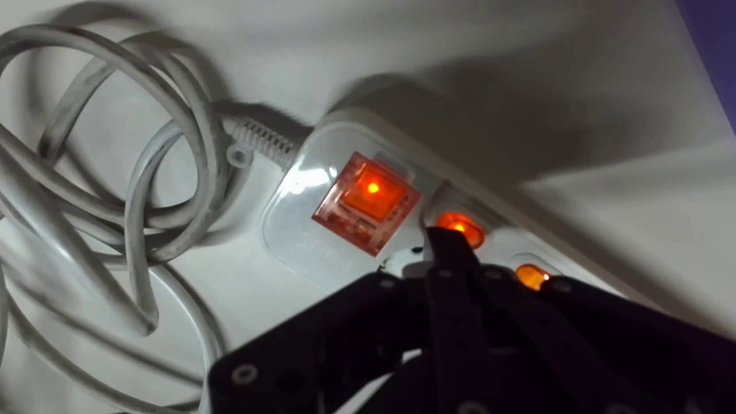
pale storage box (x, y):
not visible
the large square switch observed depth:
16.8 cm
